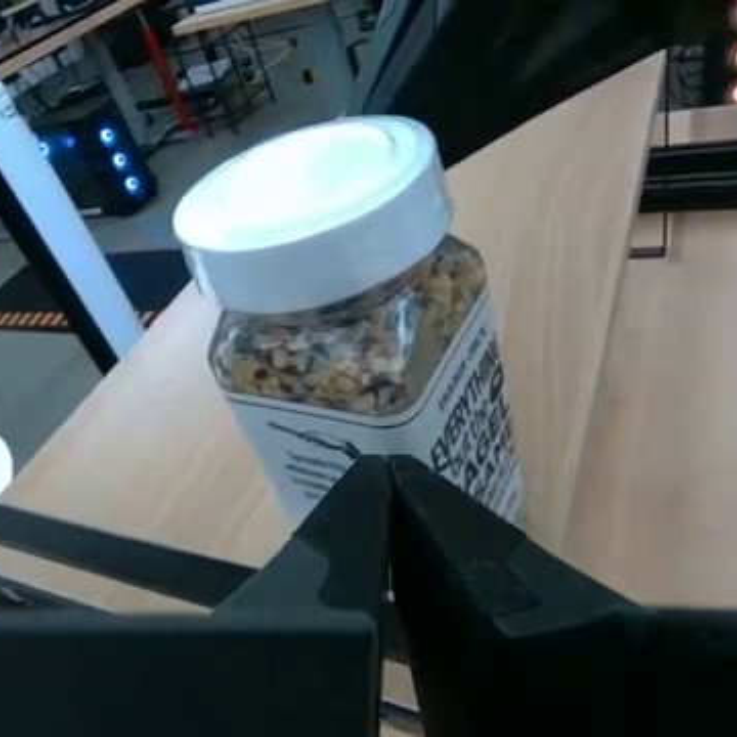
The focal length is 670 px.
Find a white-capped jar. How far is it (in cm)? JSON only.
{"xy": [355, 359], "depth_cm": 11.2}
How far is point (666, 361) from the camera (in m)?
0.40
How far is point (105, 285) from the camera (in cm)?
173.7
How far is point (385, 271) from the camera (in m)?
0.10
